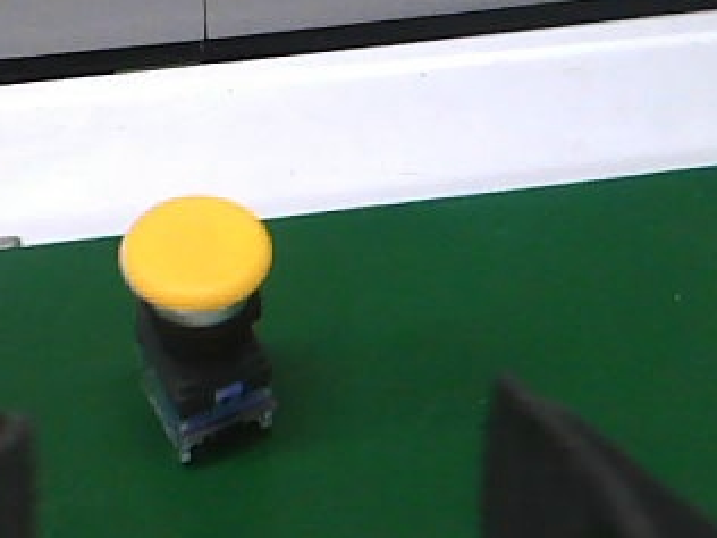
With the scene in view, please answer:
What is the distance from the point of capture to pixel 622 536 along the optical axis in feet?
0.28

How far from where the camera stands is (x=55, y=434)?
12.87 inches

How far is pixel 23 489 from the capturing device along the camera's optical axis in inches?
4.02

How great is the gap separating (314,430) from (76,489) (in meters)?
0.07

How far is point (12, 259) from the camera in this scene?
36.8 centimetres

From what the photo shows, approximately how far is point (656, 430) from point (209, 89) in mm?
279

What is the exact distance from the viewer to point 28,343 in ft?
1.14

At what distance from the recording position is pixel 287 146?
1.670 ft

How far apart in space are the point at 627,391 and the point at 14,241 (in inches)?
8.06

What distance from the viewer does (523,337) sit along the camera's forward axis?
1.194 ft

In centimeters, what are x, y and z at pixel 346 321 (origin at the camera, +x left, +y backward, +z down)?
(0.4, -36.3, 1.7)

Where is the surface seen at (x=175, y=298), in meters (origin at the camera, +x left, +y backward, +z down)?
(0.044, -0.268, 0.007)

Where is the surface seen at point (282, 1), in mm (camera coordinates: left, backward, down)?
(37, -537, -130)

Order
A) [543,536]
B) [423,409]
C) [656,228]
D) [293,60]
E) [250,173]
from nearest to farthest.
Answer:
[543,536]
[423,409]
[656,228]
[250,173]
[293,60]

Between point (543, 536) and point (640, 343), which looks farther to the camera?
point (640, 343)

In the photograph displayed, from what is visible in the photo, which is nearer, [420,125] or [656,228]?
[656,228]

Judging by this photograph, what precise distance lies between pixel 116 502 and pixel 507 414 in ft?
0.73

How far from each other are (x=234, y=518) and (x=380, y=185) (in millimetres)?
218

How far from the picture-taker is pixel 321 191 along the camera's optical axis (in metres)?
0.49

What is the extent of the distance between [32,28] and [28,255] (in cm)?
18.5

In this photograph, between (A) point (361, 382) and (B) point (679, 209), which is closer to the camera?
(A) point (361, 382)

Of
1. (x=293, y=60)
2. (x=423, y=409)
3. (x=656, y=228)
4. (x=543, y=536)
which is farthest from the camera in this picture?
(x=293, y=60)

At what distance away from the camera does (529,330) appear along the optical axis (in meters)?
0.36
